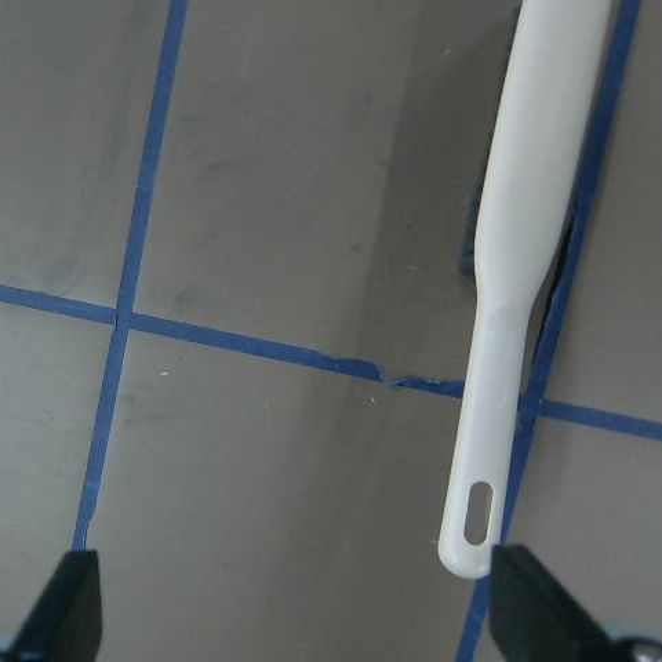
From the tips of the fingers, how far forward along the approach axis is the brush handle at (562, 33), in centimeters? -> 14.3 cm
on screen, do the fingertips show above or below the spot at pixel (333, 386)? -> Below
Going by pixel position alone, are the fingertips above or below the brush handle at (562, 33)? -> Below
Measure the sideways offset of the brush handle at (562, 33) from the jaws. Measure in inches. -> Right: 5.2 in
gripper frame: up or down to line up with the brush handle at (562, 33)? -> Up
